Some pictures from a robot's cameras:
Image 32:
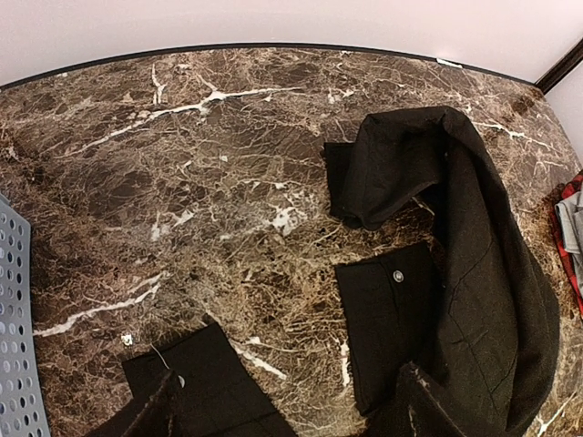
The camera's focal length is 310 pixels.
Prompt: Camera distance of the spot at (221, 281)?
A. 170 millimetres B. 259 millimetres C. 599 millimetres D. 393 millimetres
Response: B

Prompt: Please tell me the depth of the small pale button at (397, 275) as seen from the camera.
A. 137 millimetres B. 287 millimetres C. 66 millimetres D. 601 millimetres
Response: B

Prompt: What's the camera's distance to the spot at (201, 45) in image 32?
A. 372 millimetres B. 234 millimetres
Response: A

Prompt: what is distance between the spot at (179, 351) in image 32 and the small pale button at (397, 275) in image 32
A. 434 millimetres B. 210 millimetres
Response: B

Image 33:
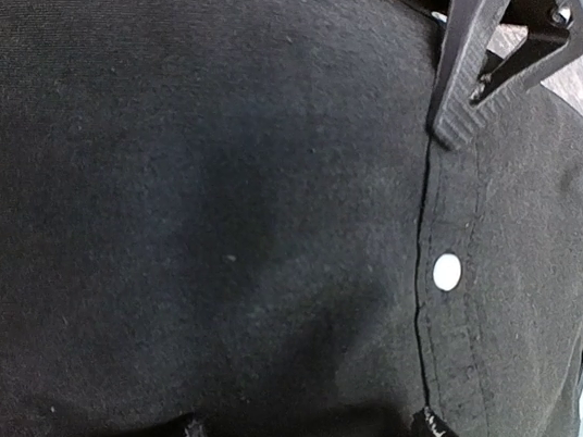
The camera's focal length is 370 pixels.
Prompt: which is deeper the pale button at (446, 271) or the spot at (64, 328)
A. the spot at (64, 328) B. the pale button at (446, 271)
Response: B

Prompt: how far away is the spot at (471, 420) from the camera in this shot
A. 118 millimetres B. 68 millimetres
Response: A

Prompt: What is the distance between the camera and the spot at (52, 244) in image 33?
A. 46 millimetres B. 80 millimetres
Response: B

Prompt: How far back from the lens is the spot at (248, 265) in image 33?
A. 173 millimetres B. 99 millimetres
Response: B

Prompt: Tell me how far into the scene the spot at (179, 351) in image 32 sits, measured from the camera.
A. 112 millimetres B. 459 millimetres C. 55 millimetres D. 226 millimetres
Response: D

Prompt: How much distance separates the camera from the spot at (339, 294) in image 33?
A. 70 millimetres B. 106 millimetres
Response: B

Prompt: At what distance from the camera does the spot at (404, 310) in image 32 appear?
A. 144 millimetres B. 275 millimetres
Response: B

